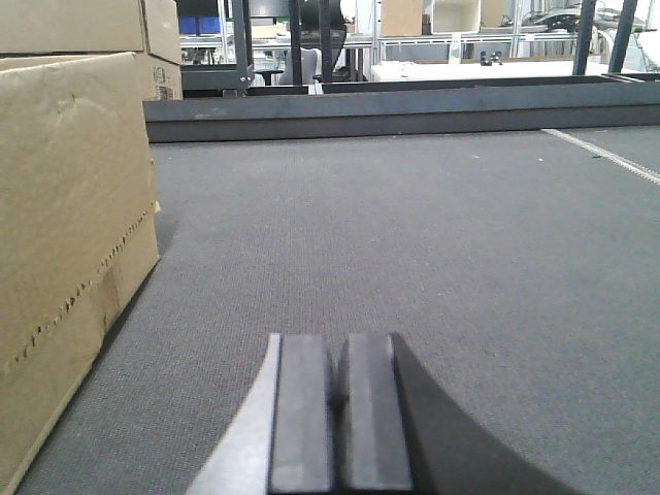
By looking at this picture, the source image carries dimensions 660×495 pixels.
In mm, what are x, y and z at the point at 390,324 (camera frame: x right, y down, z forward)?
(47, 72, 394)

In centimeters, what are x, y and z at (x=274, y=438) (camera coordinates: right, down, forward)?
(-0.9, 3.3, 8.1)

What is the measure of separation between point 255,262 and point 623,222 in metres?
0.40

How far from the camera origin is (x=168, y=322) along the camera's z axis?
40.3 cm

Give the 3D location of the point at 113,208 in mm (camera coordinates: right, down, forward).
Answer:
(-160, -16, 383)

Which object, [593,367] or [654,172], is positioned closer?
[593,367]

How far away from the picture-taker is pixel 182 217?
607 millimetres

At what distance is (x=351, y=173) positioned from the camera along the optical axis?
74.9 centimetres

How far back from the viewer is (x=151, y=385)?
0.34 meters

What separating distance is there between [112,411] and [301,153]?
602 mm

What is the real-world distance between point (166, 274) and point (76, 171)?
0.17 meters

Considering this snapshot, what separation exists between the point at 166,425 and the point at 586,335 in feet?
0.97

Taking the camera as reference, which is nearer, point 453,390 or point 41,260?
point 41,260

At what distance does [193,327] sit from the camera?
397mm

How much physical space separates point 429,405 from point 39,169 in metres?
0.27

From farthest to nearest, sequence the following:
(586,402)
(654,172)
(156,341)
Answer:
(654,172) > (156,341) > (586,402)

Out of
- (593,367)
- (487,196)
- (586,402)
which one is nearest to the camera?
(586,402)

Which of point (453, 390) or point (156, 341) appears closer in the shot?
point (453, 390)

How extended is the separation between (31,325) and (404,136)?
2.545ft

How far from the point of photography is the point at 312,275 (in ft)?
1.53

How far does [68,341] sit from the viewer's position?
0.32 metres

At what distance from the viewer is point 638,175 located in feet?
2.33

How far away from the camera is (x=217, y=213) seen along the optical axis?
2.016 feet
